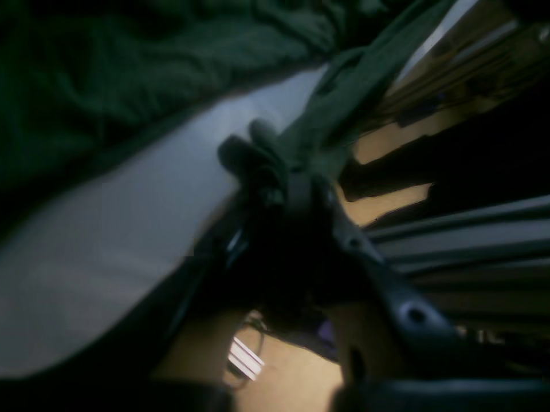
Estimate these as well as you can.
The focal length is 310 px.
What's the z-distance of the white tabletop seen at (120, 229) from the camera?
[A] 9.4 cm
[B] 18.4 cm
B
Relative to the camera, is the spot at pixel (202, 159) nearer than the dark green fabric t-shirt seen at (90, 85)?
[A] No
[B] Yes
A
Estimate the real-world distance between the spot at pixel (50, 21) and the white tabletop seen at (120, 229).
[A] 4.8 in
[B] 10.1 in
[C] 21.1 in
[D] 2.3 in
A
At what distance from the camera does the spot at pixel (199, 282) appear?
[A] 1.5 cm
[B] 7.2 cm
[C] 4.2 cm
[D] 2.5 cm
B
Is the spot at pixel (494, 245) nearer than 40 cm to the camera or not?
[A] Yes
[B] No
A
